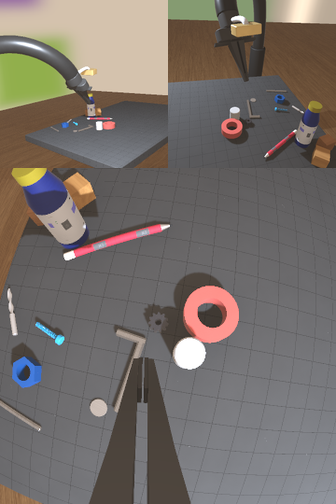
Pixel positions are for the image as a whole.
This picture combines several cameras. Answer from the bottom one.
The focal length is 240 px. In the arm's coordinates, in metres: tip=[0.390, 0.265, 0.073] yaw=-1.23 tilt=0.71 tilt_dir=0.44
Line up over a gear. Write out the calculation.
Gear: at (160, 319)
Where the gripper would land if it went straight down: (152, 364)
Gap right in the picture ≈ 0.008 m
Gap up in the picture ≈ 0.048 m
Picture right, in the arm's axes = (cos(yaw), sin(yaw)) = (cos(-1.23), sin(-1.23)) = (0.334, -0.942)
Picture up, in the arm's axes = (-sin(yaw), cos(yaw)) = (0.942, 0.334)
Move = gap right × picture right + gap up × picture up = 0.008 × (0.334, -0.942) + 0.048 × (0.942, 0.334) = (0.048, 0.008) m
Target = tip + move = (0.390, 0.265) + (0.048, 0.008) = (0.438, 0.273) m
Distance to move = √(0.048² + 0.008²) = 0.049 m
Lined up before the move (within 0.02 m)? 0.049 ≥ 0.02, so no
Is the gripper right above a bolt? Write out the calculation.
Bolt: at (50, 333)
Where the gripper would land if it went straight down: (152, 364)
Gap right in the picture ≈ -0.119 m
Gap up in the picture ≈ 0.032 m
Picture right, in the arm's axes = (cos(yaw), sin(yaw)) = (cos(-1.23), sin(-1.23)) = (0.334, -0.942)
Picture up, in the arm's axes = (-sin(yaw), cos(yaw)) = (0.942, 0.334)
Move = gap right × picture right + gap up × picture up = -0.119 × (0.334, -0.942) + 0.032 × (0.942, 0.334) = (-0.010, 0.123) m
Target = tip + move = (0.390, 0.265) + (-0.010, 0.123) = (0.380, 0.388) m
Distance to move = √((-0.010)² + 0.123²) = 0.123 m
Lined up (within 0.02 m)? 0.123 ≥ 0.02, so no
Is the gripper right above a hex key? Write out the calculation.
Hex key: at (135, 355)
Where the gripper would land if it went straight down: (152, 364)
Gap right in the picture ≈ -0.018 m
Gap up in the picture ≈ 0.010 m
Picture right, in the arm's axes = (cos(yaw), sin(yaw)) = (cos(-1.23), sin(-1.23)) = (0.334, -0.942)
Picture up, in the arm's axes = (-sin(yaw), cos(yaw)) = (0.942, 0.334)
Move = gap right × picture right + gap up × picture up = -0.018 × (0.334, -0.942) + 0.010 × (0.942, 0.334) = (0.003, 0.020) m
Target = tip + move = (0.390, 0.265) + (0.003, 0.020) = (0.393, 0.285) m
Distance to move = √(0.003² + 0.020²) = 0.02022 m
Lined up (within 0.02 m)? 0.02022 ≥ 0.02, so no
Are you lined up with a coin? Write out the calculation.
Coin: at (98, 407)
Where the gripper would land if it went straight down: (152, 364)
Gap right in the picture ≈ -0.059 m
Gap up in the picture ≈ -0.050 m
Picture right, in the arm's axes = (cos(yaw), sin(yaw)) = (cos(-1.23), sin(-1.23)) = (0.334, -0.942)
Picture up, in the arm's axes = (-sin(yaw), cos(yaw)) = (0.942, 0.334)
Move = gap right × picture right + gap up × picture up = -0.059 × (0.334, -0.942) + (-0.050) × (0.942, 0.334) = (-0.067, 0.039) m
Target = tip + move = (0.390, 0.265) + (-0.067, 0.039) = (0.323, 0.304) m
Distance to move = √((-0.067)² + 0.039²) = 0.078 m
Lined up (within 0.02 m)? 0.078 ≥ 0.02, so no
